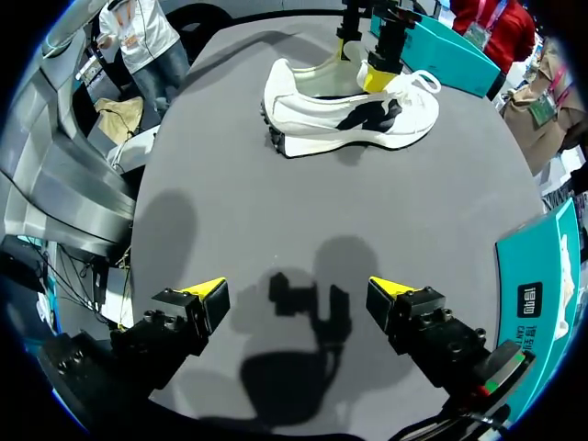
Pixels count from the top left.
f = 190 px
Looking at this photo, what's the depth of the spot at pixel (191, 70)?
The depth is 0.404 metres.
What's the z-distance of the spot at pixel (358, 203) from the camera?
Estimated at 0.236 metres.
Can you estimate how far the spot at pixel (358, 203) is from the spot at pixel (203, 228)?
Roughly 0.205 metres in a straight line.
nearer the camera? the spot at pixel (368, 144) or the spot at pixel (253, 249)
The spot at pixel (253, 249) is the nearer one.
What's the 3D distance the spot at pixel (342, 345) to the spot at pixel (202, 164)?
Estimated: 0.316 metres.
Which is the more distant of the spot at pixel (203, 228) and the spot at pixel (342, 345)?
It's the spot at pixel (203, 228).
